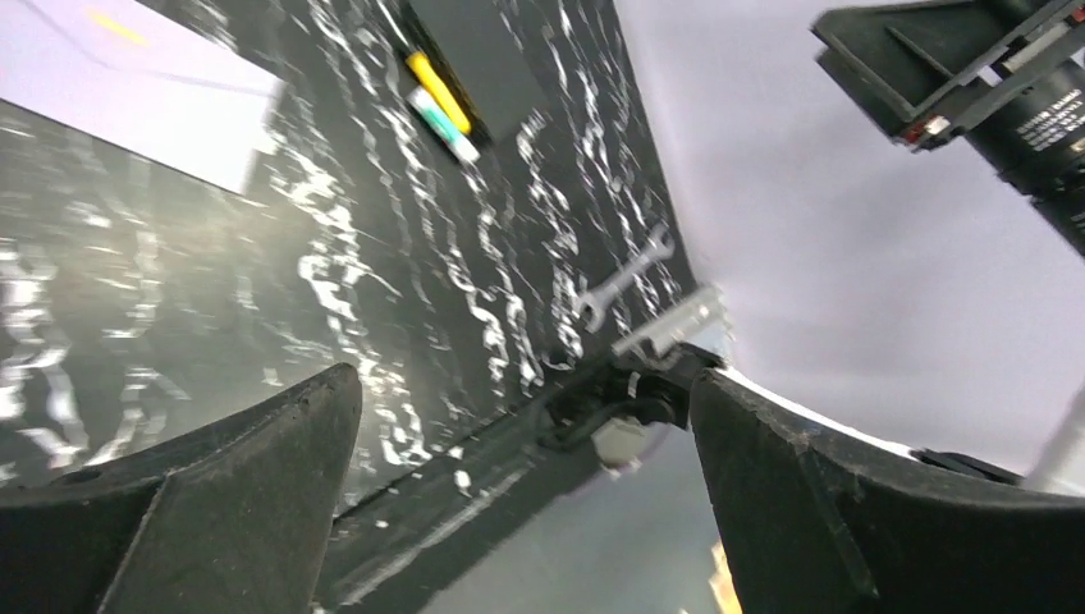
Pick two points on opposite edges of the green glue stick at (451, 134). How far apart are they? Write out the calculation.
True size ≈ 9.0 cm
Edge pixels: (413, 91), (474, 161)
Size in pixels = √((474 - 413)² + (161 - 91)²) = 93 px
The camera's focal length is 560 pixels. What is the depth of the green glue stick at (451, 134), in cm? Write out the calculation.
Depth = focal length × true size / size in pixels = 560 × 9.0 / 93 = 54.2 cm
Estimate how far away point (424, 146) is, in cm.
55.8
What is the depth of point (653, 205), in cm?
78.9
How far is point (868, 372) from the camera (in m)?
0.751
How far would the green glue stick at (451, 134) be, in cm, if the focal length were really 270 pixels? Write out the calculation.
Depth = focal length × true size / size in pixels = 270 × 9.0 / 93 = 26.1 cm
